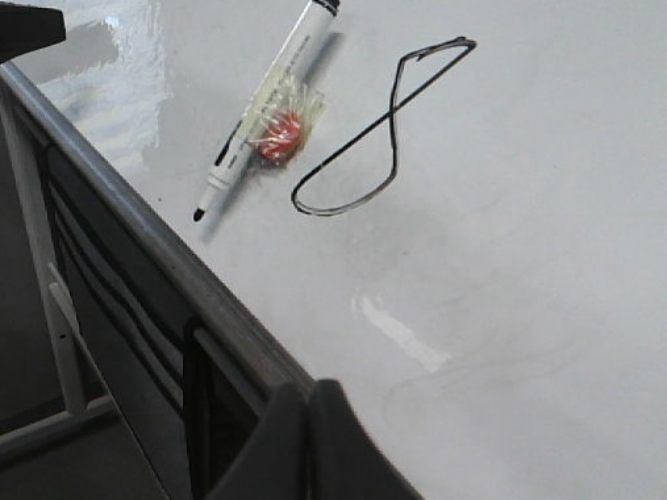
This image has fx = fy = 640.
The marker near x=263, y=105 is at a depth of 0.338 m.
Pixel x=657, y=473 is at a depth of 0.199 m.
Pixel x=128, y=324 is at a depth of 0.608 m.
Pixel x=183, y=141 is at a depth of 0.409 m.
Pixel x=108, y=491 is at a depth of 1.173 m.
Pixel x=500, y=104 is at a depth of 0.277 m.
